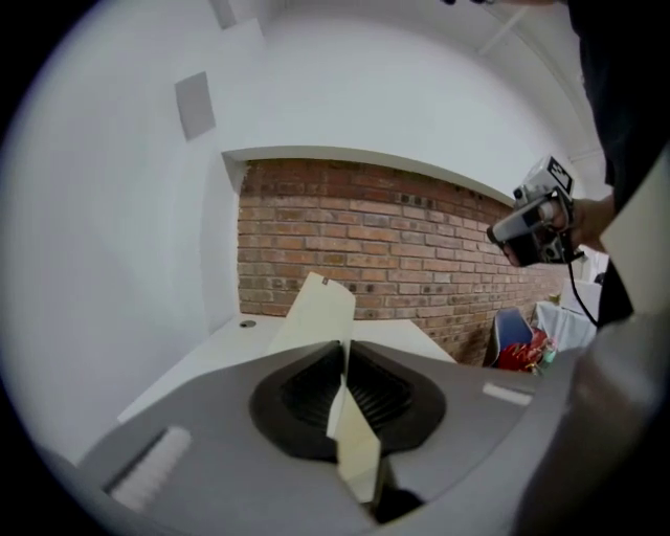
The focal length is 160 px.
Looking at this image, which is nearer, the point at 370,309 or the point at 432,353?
the point at 432,353

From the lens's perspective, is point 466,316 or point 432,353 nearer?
point 432,353

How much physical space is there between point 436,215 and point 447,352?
31.39 inches

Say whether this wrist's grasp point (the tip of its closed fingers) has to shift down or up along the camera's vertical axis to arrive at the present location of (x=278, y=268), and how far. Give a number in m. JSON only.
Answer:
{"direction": "up", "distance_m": 0.044}

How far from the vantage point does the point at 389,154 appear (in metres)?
0.48

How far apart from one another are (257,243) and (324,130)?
515 mm

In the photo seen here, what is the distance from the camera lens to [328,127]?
44.4 cm

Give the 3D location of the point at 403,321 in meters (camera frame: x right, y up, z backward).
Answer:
(0.312, -0.263, -0.686)

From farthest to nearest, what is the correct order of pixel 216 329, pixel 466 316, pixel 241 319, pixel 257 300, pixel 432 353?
pixel 466 316
pixel 257 300
pixel 241 319
pixel 216 329
pixel 432 353

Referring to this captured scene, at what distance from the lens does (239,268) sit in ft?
2.08

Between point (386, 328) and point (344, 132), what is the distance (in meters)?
0.78

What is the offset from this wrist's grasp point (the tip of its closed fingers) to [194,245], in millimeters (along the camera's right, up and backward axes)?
(-485, 123, -304)

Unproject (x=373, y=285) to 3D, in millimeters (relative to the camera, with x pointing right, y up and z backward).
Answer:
(159, -85, -684)

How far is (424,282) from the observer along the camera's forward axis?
70.0 cm

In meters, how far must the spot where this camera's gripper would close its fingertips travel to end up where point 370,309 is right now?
0.62

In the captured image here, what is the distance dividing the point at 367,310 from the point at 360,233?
1.131ft

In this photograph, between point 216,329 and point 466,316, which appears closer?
point 216,329

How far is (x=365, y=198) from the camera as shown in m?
0.64

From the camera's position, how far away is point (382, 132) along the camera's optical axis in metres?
0.46

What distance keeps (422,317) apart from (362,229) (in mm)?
533

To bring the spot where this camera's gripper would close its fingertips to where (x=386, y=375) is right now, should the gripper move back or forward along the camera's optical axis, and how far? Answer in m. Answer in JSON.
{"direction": "back", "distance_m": 0.042}

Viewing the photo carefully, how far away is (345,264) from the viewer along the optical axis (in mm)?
666

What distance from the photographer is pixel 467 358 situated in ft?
2.58

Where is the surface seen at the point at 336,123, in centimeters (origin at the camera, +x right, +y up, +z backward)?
(-0.3, 51.0, -44.3)

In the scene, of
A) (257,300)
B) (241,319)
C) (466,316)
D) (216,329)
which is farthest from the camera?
(466,316)

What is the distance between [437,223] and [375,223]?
32.1 cm

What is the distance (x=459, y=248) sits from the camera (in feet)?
2.28
